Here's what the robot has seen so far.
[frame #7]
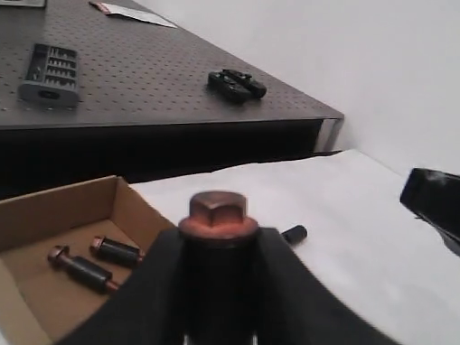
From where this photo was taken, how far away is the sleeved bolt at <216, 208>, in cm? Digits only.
10.8
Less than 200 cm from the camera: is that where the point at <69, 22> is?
yes
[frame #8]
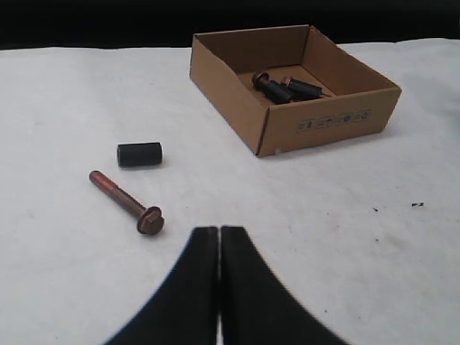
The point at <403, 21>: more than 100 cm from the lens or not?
no
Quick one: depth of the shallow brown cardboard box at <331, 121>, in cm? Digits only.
39.7
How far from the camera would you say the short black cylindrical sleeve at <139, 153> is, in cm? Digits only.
34.0
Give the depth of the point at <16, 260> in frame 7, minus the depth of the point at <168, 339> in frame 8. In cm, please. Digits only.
30.4
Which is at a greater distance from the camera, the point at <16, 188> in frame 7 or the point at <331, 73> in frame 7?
point at <331, 73> in frame 7
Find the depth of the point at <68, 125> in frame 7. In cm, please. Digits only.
49.2
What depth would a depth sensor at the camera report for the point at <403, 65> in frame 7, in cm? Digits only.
77.6
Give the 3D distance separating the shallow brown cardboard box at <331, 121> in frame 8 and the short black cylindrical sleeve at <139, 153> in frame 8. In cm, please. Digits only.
17.3
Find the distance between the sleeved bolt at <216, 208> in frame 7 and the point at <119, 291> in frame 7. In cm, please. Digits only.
3.2
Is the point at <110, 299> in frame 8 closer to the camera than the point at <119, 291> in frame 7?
no
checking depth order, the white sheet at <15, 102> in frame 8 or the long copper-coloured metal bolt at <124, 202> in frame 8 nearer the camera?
long copper-coloured metal bolt
